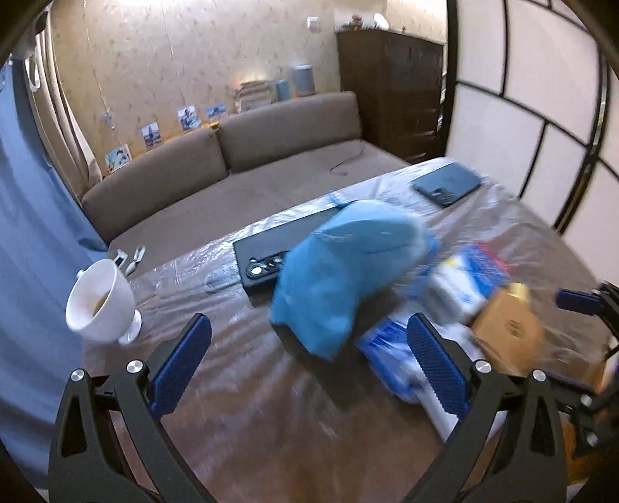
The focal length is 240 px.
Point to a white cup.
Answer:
(102,301)

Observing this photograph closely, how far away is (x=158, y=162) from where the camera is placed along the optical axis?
1024 millimetres

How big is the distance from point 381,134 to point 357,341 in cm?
160.3

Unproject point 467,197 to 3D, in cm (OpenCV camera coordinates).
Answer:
(25.2, -8.7, 30.2)

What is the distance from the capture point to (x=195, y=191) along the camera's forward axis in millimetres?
1219

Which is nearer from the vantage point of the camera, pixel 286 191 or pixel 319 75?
pixel 286 191

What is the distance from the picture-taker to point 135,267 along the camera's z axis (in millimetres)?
912

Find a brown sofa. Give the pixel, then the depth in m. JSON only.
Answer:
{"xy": [216, 170], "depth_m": 1.223}

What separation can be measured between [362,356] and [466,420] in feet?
0.480

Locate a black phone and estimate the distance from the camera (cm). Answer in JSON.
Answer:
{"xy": [266, 266], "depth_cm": 23.8}

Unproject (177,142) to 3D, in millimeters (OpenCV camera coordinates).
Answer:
(-691, -597, 1051)

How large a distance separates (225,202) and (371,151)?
920mm

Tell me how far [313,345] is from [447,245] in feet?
0.643

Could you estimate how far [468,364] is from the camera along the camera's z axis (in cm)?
6.3

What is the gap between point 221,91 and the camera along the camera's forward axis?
1177 mm

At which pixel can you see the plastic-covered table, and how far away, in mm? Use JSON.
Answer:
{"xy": [240, 387], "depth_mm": 172}

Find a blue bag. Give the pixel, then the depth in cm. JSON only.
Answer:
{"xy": [340, 271], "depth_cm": 16.8}

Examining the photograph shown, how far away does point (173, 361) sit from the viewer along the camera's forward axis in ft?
0.228

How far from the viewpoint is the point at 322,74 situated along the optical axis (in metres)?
1.377

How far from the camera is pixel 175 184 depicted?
1.130 metres

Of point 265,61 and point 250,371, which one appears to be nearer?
point 250,371

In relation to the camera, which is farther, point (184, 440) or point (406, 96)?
point (406, 96)
